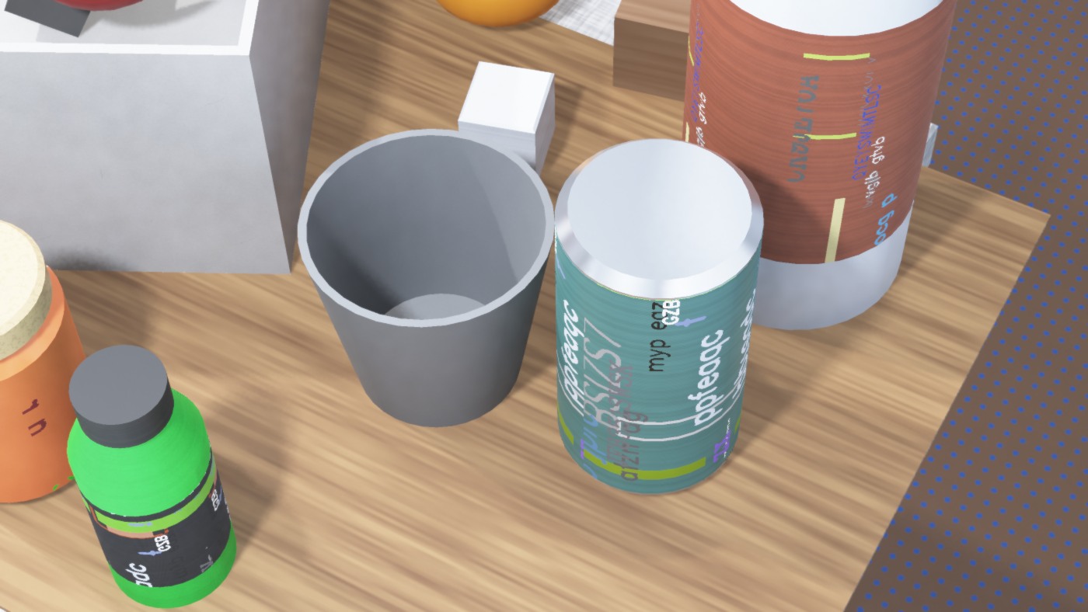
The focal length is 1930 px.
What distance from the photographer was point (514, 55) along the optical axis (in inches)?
32.29

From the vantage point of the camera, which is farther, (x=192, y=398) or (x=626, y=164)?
(x=192, y=398)

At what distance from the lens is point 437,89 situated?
80.9 cm

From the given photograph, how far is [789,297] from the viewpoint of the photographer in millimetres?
715

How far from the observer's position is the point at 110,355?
60.1 centimetres

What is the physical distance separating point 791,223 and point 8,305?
0.27 metres

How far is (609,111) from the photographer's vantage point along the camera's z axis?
80.0cm

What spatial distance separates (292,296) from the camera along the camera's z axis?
74.4 centimetres

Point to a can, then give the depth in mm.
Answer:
(653, 312), 598 mm

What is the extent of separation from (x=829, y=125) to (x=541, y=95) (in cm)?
15.4

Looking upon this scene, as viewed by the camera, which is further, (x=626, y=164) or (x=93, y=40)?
(x=93, y=40)

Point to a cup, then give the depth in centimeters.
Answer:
(430, 261), 72.7 centimeters

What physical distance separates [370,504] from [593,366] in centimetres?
10.7

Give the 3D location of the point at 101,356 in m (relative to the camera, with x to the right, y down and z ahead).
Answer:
(-0.137, 0.016, 0.601)

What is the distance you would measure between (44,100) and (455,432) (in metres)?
0.19

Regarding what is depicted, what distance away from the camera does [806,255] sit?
695 millimetres

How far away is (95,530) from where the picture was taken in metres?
0.64

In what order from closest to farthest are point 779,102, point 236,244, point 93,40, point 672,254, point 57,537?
point 672,254 < point 779,102 < point 57,537 < point 236,244 < point 93,40

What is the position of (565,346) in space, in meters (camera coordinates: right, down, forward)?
(0.007, 0.014, 0.644)
